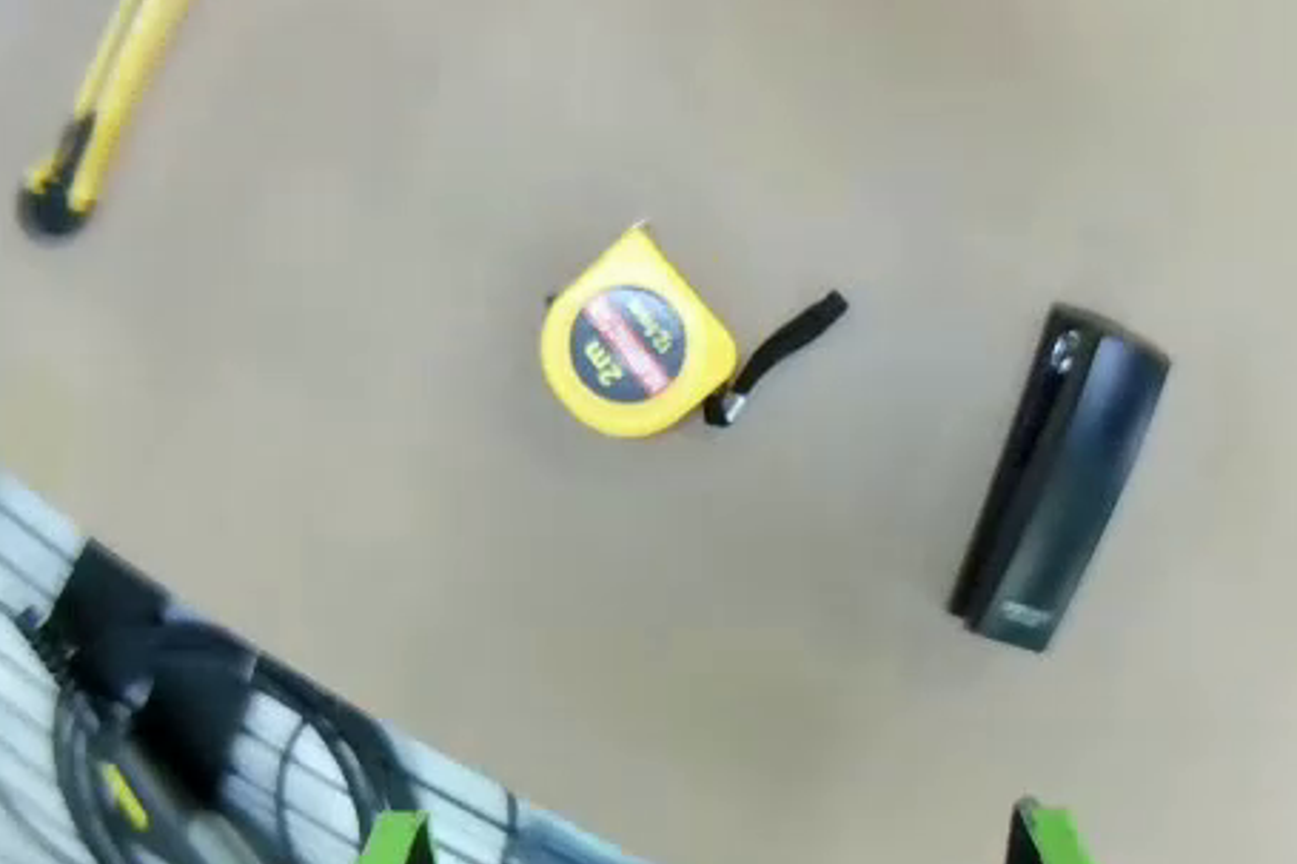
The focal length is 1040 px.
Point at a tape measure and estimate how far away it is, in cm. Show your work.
Location: (639, 355)
Opposite edges: (607, 252), (746, 396)
Size in pixels = sqrt((746 - 607)^2 + (396 - 252)^2) = 200 px
True size: about 6.9 cm
Distance from the camera = focal length * true size / size in pixels = 1040 * 6.9 / 200 = 35.9 cm
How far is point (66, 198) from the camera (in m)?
0.34
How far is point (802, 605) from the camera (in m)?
0.38
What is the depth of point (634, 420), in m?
0.34
